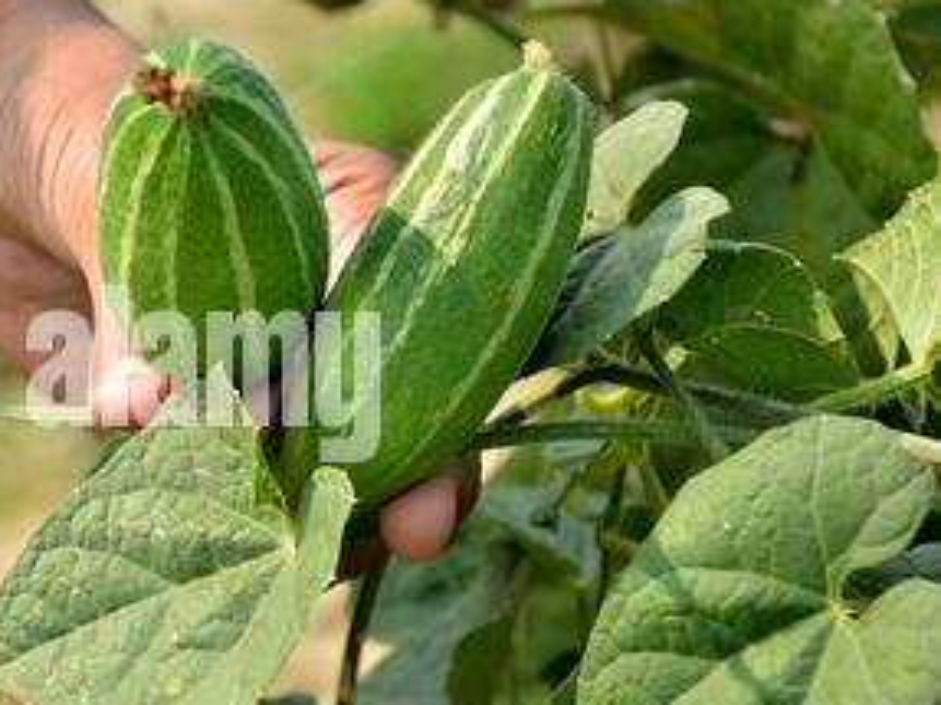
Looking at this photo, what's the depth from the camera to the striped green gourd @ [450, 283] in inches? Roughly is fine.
28 in
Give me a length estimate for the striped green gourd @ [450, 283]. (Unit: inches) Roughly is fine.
4 in
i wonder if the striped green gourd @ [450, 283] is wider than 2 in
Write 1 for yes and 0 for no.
0
